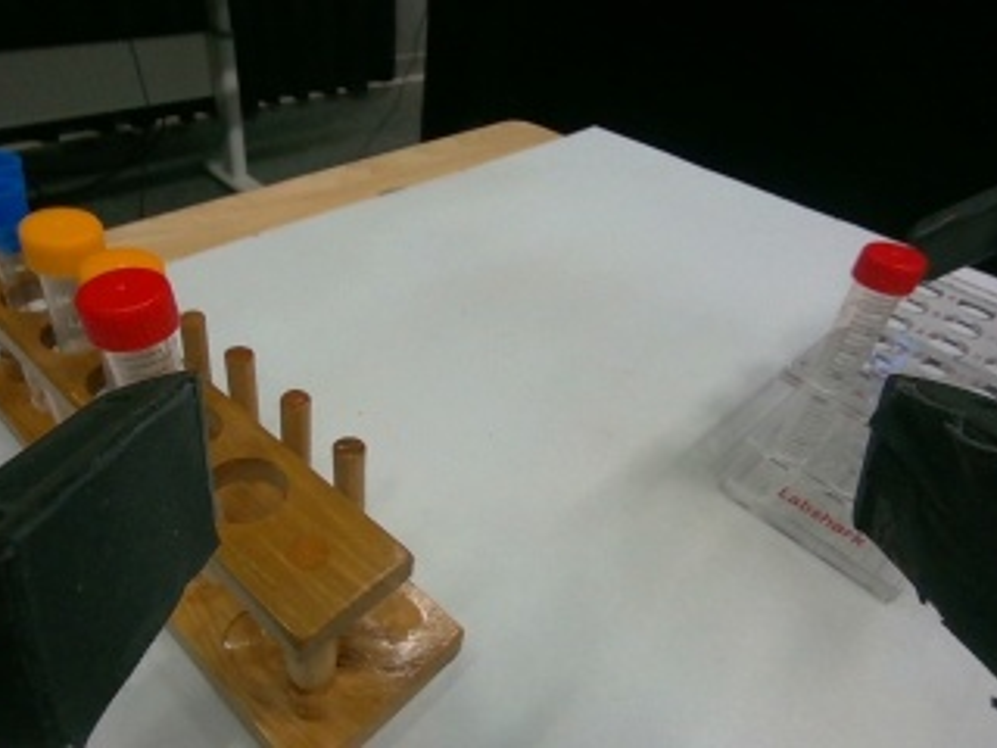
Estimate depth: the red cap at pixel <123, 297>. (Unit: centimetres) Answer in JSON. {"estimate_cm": 15.3}
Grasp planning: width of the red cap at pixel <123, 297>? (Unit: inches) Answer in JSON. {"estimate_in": 0.8}
